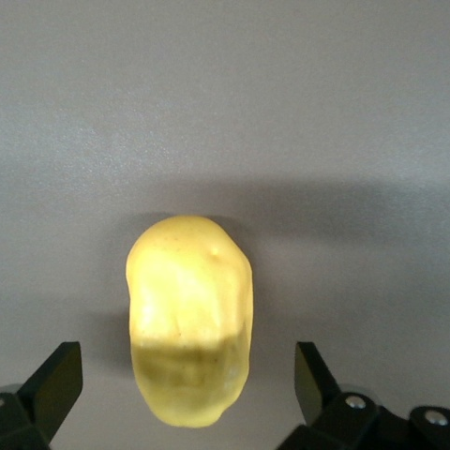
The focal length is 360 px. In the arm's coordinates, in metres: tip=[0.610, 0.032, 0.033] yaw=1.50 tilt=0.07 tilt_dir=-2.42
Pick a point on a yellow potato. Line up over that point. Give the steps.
Yellow potato: pixel (188, 277)
Spot straight below the gripper: (189, 366)
Offset right in the picture: about 0.003 m
Offset up in the picture: about 0.044 m
Picture right, in the arm's axes = (cos(yaw), sin(yaw)) = (cos(1.50), sin(1.50)) = (0.071, 0.997)
Picture up, in the arm's axes = (-sin(yaw), cos(yaw)) = (-0.997, 0.071)
Move = offset right * picture right + offset up * picture up = 0.003 * (0.071, 0.997) + 0.044 * (-0.997, 0.071) = (-0.044, 0.006) m
Goal = tip + move = (0.610, 0.032) + (-0.044, 0.006) = (0.566, 0.038) m
Length of the move = sqrt((-0.044)^2 + 0.006^2) = 0.044 m
Lined up already (within 0.02 m)? 0.044 >= 0.02, so no
